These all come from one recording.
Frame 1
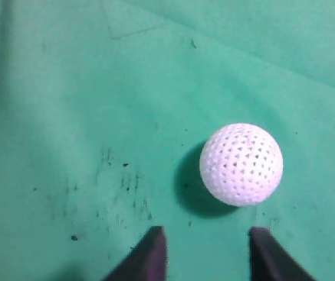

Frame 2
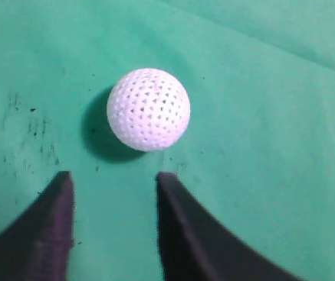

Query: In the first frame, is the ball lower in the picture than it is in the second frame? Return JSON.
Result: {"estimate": "yes"}
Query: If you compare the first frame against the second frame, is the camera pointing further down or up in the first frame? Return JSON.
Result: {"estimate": "up"}
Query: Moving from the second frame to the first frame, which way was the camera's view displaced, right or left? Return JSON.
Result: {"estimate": "left"}
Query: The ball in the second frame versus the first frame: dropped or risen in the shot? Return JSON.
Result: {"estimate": "risen"}
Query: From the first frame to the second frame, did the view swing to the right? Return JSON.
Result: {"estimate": "yes"}
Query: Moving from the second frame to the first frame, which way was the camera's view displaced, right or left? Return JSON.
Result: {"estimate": "left"}
